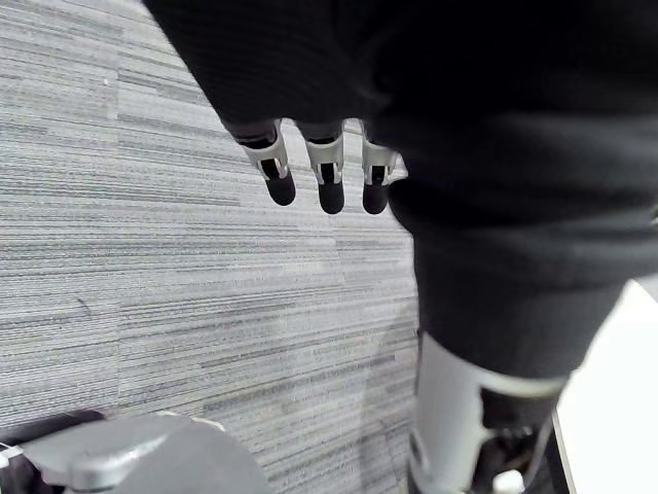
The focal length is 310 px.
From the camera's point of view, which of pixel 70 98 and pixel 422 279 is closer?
pixel 422 279

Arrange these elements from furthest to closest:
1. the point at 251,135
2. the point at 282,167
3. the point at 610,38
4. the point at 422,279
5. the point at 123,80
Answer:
the point at 123,80
the point at 282,167
the point at 251,135
the point at 422,279
the point at 610,38

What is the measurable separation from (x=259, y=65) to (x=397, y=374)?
25.52 inches

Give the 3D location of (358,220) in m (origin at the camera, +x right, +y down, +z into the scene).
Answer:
(0.048, -0.083, 0.720)

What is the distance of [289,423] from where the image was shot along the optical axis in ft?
1.652

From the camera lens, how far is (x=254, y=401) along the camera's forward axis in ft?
1.600

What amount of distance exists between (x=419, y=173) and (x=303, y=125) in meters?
0.071

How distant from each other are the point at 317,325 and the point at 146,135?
1.467 feet

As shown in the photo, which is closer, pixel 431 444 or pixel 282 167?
pixel 431 444

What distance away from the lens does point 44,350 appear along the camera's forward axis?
1.293ft

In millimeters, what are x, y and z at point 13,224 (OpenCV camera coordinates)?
(-438, -43, 418)

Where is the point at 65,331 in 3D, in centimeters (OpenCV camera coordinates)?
(-35.9, 9.9, 41.0)

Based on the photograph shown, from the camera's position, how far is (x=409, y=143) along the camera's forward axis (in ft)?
0.204

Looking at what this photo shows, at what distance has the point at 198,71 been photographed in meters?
0.074

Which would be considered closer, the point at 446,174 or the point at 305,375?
the point at 446,174

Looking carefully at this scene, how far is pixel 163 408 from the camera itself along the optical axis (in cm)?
43.4

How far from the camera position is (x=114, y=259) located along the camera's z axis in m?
0.460

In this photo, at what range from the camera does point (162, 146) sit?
1.782 ft

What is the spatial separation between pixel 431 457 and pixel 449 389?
0.023 meters

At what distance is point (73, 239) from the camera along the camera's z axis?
17.50 inches

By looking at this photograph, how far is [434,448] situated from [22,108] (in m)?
0.683

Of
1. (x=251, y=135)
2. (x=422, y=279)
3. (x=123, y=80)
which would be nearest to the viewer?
(x=422, y=279)

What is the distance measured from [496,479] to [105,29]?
81.1cm
